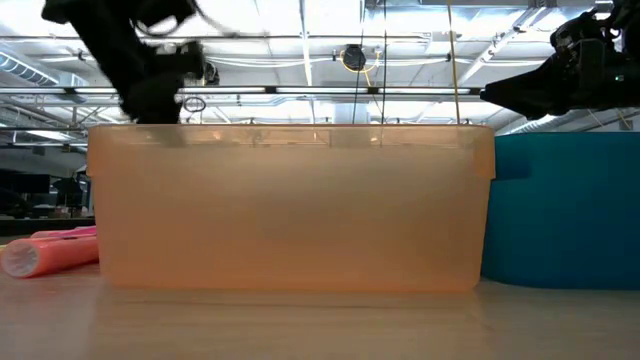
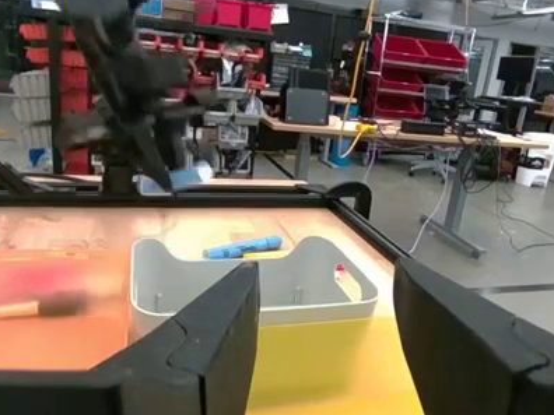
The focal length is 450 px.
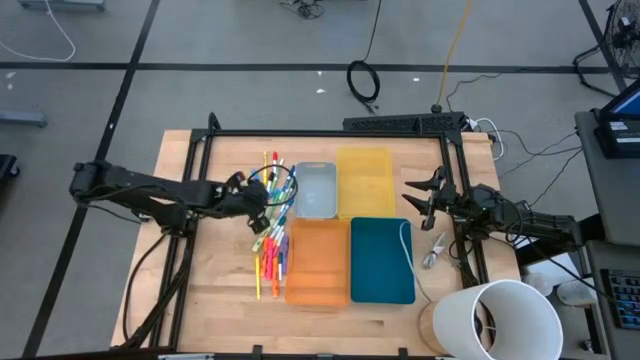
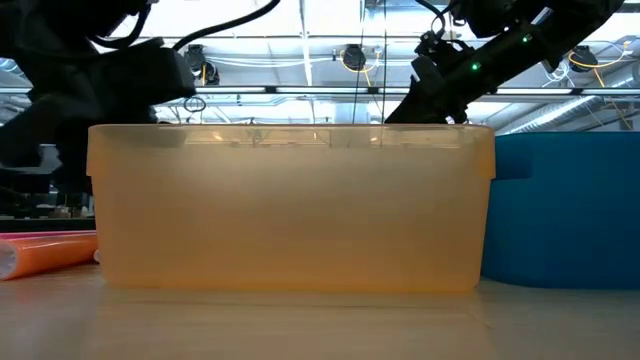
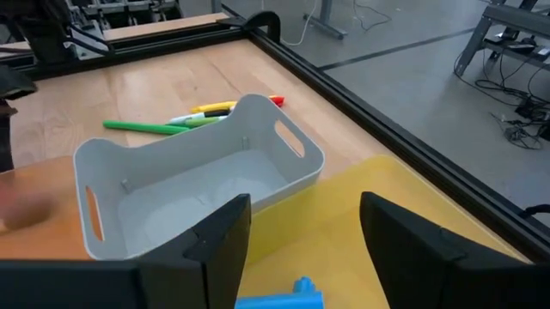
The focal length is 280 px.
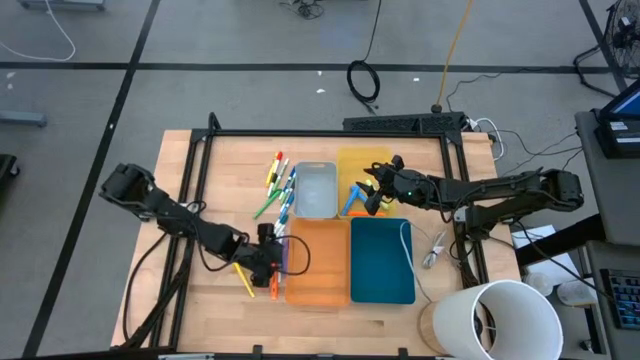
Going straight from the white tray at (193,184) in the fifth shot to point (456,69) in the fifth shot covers 9 feet.
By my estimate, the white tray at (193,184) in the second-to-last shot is 1 foot from the camera.
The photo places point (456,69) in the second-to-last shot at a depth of 8 feet.
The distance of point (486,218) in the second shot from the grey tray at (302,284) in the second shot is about 12 feet.
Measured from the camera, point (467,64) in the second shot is 16 feet away.
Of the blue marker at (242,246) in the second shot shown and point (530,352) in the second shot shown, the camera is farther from the blue marker at (242,246) in the second shot shown.
